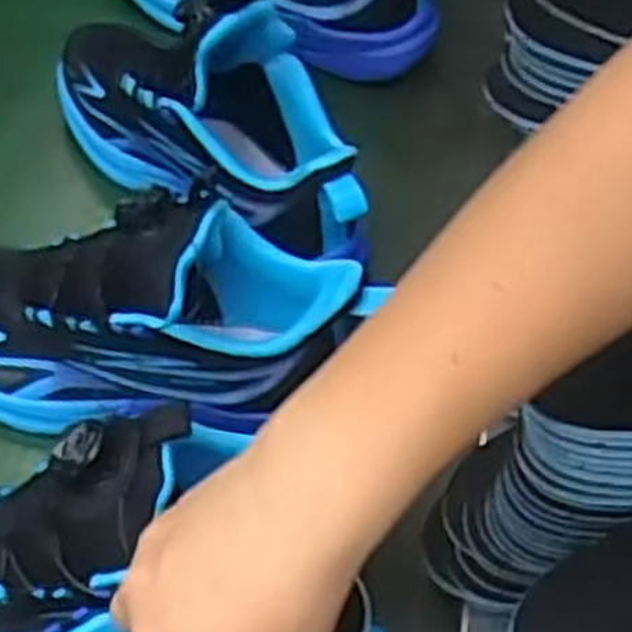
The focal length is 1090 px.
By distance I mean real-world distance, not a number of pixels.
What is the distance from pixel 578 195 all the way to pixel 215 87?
0.392 m

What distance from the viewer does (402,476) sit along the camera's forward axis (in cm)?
29.8

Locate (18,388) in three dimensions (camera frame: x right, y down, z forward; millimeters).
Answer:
(-150, 37, 548)

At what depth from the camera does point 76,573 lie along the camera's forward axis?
0.420 m

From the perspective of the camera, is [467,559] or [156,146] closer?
[467,559]

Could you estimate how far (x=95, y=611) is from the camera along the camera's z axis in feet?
1.310

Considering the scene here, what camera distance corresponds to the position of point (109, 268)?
1.679ft

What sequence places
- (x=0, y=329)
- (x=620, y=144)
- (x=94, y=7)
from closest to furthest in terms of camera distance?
(x=620, y=144) < (x=0, y=329) < (x=94, y=7)

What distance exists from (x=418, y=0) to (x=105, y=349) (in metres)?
0.336

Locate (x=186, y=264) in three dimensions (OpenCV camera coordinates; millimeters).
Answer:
(-58, -23, 490)

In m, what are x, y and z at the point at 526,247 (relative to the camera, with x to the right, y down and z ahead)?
(0.055, -0.018, 0.291)

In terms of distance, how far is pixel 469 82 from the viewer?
2.493ft

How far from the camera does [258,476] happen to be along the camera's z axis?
0.313 meters

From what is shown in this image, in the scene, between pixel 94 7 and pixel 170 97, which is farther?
pixel 94 7

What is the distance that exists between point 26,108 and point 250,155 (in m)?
0.179

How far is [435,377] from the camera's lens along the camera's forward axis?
29.5cm

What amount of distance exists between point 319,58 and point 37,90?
193 millimetres

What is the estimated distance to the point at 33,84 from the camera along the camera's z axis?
2.473ft

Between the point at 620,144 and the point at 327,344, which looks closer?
the point at 620,144

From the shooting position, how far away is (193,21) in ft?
1.865

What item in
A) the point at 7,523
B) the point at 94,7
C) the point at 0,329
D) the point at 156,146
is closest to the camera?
the point at 7,523

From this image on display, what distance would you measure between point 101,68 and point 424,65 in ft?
0.723

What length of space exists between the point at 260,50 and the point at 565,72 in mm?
181
